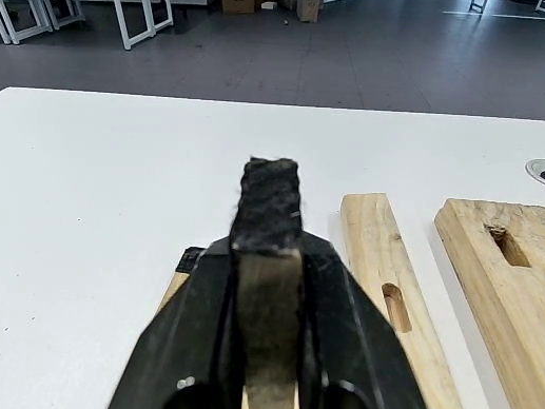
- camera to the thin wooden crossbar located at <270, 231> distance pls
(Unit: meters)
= 0.061
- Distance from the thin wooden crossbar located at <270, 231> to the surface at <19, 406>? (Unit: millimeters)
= 174
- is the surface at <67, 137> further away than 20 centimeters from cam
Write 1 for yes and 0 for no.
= 1
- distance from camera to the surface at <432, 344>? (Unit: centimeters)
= 14.9
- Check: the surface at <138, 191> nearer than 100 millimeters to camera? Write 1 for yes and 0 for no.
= 0
